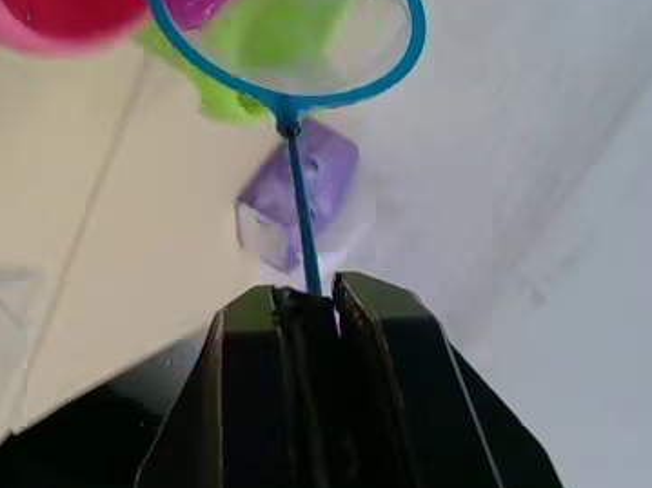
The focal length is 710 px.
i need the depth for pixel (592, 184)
76.0 cm.
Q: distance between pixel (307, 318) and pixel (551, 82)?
72.8 cm.
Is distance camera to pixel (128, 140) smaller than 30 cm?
No.
